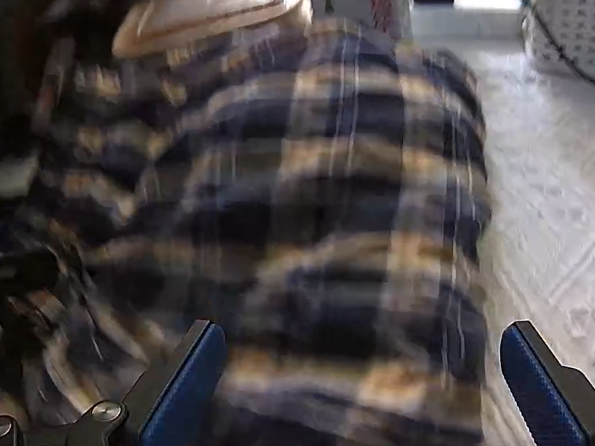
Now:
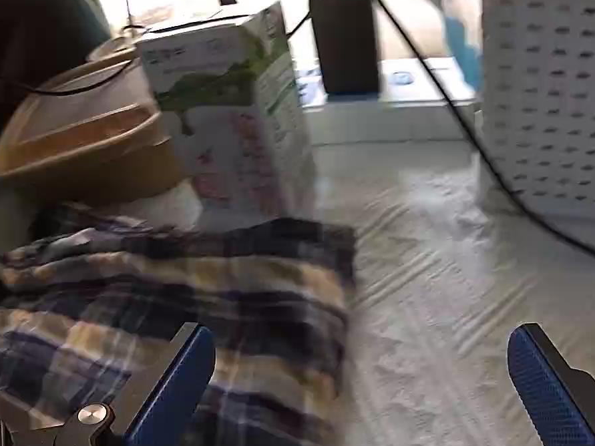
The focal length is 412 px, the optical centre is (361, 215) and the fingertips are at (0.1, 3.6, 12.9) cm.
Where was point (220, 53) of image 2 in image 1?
out of view
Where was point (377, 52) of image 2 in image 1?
out of view
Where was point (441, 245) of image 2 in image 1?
[516, 88]
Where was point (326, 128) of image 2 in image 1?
[416, 24]
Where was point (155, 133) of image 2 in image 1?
[297, 11]
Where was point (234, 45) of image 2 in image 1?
out of view
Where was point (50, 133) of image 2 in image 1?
[176, 22]
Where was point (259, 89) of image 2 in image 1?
out of view
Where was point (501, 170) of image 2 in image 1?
[551, 33]
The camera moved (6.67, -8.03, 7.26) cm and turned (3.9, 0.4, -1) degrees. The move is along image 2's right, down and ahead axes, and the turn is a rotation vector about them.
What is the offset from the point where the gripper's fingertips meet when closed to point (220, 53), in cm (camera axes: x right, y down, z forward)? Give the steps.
Match in image 1: out of view, so can't triangulate
Depth by eye ~ 15.7 cm
Right of the camera ~ -6.0 cm
Down from the camera ~ -6.8 cm
Offset = (right, down, depth) - fingertips = (-6.0, -6.8, 15.7) - (0.1, 3.6, 12.9) = (-6.1, -10.4, 2.8) cm
Between the fingers? no
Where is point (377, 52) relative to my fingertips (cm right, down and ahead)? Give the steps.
Match in image 1: out of view, so can't triangulate
Depth by eye ~ 23.2 cm
Right of the camera ~ 1.0 cm
Down from the camera ~ -9.7 cm
Offset = (right, down, depth) - fingertips = (1.0, -9.7, 23.2) - (0.1, 3.6, 12.9) = (0.9, -13.3, 10.3) cm
Between the fingers? no
